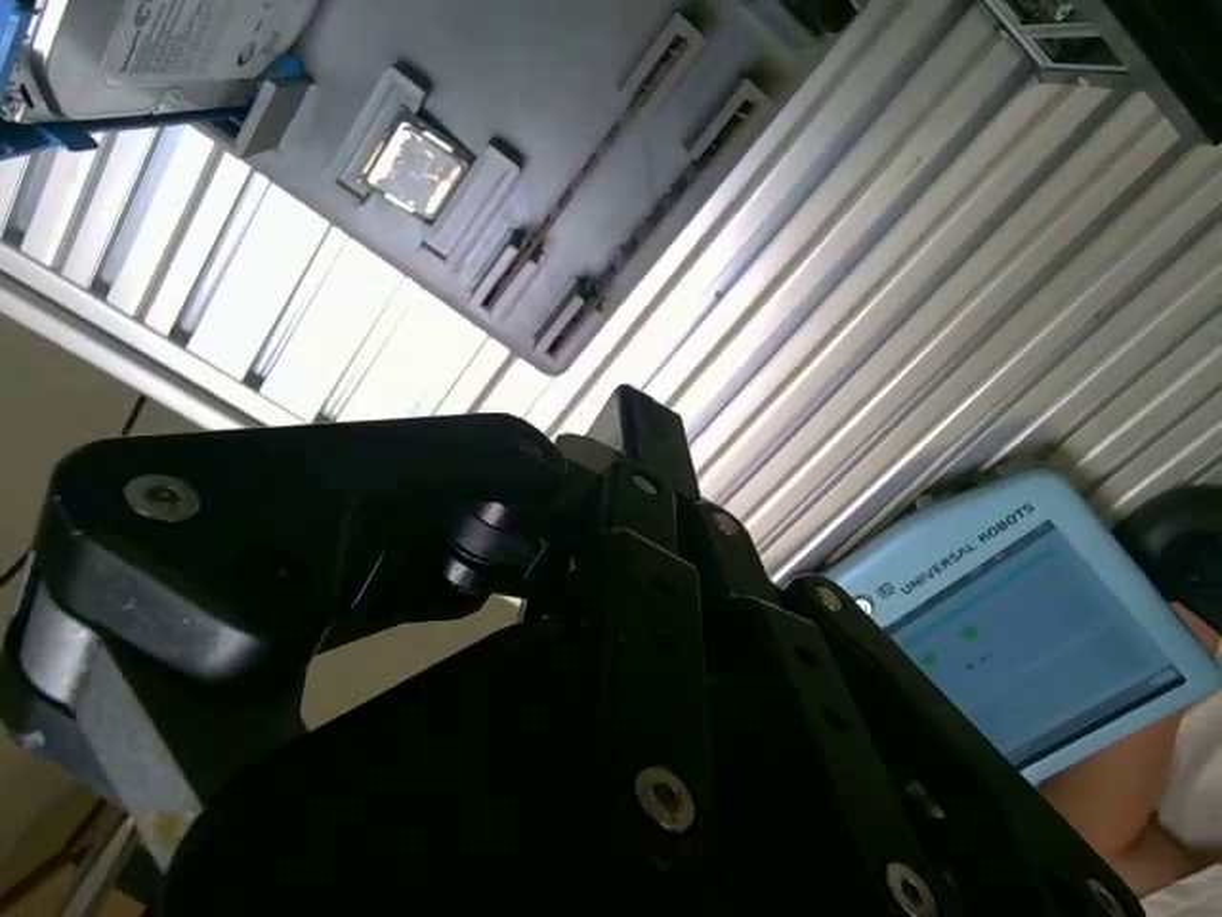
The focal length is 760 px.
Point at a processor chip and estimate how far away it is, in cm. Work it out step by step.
Pixel: (417, 167)
Edge pixels: (379, 145), (451, 191)
Span in the image = √((451 − 379)² + (191 − 145)²) = 85 px
Physical span ≈ 3.4 cm
Distance from the camera = focal length × physical span ÷ span in the image = 760 × 3.4 ÷ 85 = 30.4 cm
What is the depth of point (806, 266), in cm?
35.6
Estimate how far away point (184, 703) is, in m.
0.068
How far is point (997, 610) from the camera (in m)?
0.420
